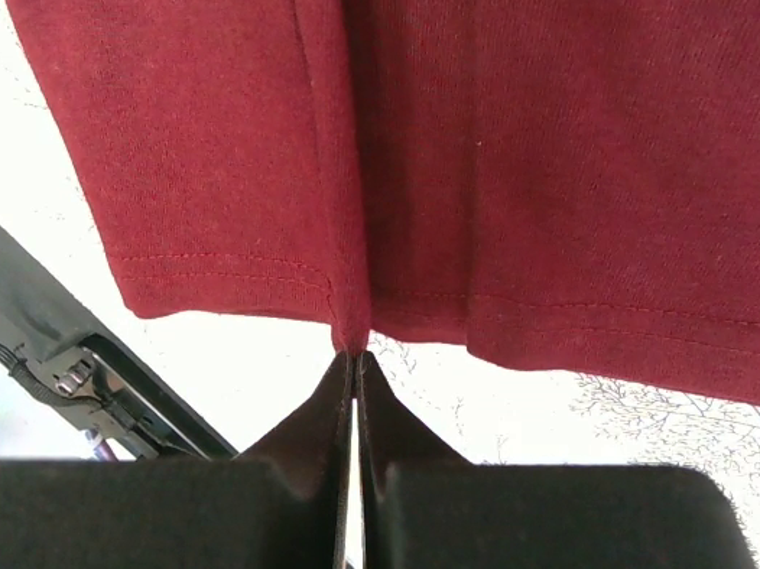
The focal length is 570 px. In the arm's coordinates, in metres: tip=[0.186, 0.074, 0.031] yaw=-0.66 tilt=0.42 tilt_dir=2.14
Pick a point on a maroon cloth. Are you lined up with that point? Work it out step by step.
Maroon cloth: at (535, 152)
Where the gripper would land: (370, 335)
Gap right in the image ≈ 0.032 m
Gap up in the image ≈ 0.062 m
Image right, in the arm's axes = (cos(yaw), sin(yaw)) = (cos(-0.66), sin(-0.66)) = (0.790, -0.613)
Image up, in the arm's axes = (-sin(yaw), cos(yaw)) = (0.613, 0.790)
Move = gap right × image right + gap up × image up = 0.032 × (0.790, -0.613) + 0.062 × (0.613, 0.790) = (0.063, 0.029) m
Target = tip + move = (0.186, 0.074) + (0.063, 0.029) = (0.249, 0.103) m
Distance to move = √(0.063² + 0.029²) = 0.069 m
Lined up (within 0.02 m)? 0.069 ≥ 0.02, so no
